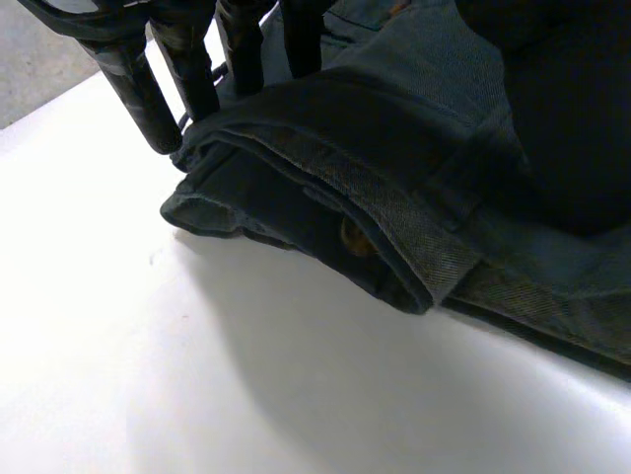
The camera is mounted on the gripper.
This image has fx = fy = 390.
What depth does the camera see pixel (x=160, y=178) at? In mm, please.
395 mm
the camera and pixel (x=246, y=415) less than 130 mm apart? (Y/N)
N
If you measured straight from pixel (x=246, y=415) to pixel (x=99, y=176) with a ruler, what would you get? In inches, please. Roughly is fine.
12 in
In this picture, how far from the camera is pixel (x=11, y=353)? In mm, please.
306 mm
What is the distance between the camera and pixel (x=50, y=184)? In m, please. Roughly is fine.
0.42 m
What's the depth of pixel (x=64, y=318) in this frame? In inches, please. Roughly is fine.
12 in
